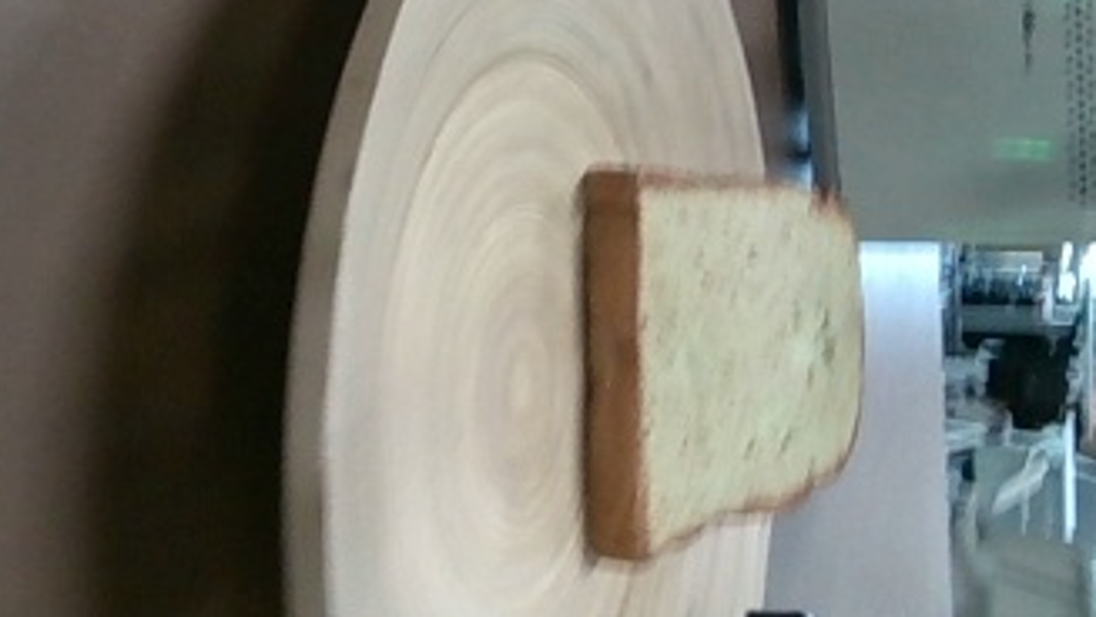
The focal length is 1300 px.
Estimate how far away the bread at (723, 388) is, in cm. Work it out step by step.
Physical size ≈ 10.2 cm
Edge pixels: (723, 182), (723, 514)
Apparent size = 514 − 182 = 332 px
Depth = focal length × physical size / apparent size = 1300 × 10.2 / 332 = 39.9 cm
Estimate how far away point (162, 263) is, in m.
0.237
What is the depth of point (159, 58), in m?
0.238
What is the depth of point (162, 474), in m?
0.236
